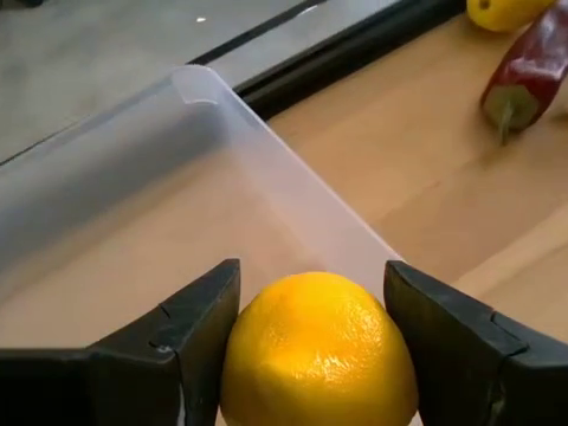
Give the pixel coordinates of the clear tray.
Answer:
(128, 202)

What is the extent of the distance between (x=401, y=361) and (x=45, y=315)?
0.191 metres

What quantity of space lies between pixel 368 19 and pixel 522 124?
120 mm

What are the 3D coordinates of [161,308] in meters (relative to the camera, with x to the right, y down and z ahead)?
(-0.025, 0.019, 0.077)

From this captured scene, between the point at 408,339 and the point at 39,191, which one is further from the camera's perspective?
the point at 39,191

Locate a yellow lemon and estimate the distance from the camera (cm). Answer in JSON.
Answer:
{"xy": [318, 348], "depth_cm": 7.4}

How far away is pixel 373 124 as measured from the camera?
23.4 cm

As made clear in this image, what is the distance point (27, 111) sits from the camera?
1.711 metres

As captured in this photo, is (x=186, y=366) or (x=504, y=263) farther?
(x=504, y=263)

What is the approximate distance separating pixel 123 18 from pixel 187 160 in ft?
7.069

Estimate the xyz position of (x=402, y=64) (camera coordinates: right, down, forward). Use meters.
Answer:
(0.079, -0.099, 0.257)

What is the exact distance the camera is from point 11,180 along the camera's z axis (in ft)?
0.605

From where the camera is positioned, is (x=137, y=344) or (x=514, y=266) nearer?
(x=137, y=344)

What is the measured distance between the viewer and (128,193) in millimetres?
226

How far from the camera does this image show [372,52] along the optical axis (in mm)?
259

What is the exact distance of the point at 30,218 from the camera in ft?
0.664

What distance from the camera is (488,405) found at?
0.206ft

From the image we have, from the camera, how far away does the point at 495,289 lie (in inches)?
6.91

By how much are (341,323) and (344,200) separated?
13.6cm
